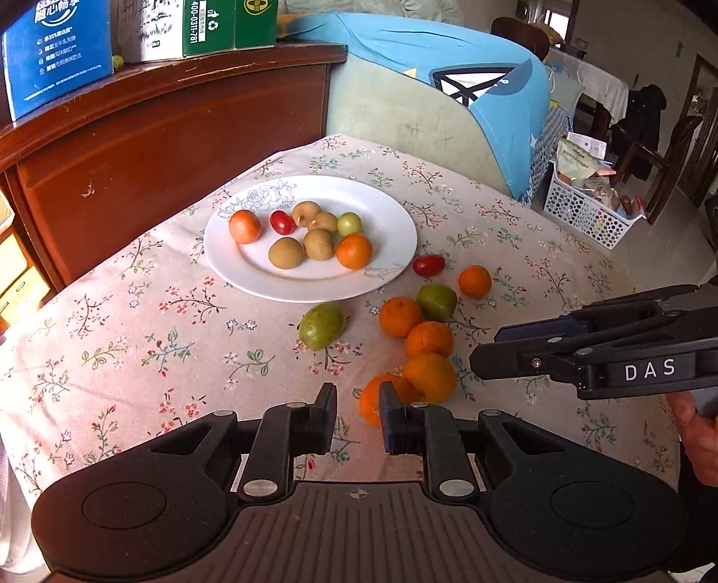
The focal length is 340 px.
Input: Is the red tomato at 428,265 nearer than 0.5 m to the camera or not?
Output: yes
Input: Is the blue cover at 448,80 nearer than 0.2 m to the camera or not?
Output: no
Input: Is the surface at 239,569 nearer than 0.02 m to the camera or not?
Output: no
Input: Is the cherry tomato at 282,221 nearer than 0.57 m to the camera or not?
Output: yes
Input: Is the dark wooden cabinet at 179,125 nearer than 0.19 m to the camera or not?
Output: no
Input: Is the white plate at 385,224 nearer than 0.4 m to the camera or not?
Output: yes
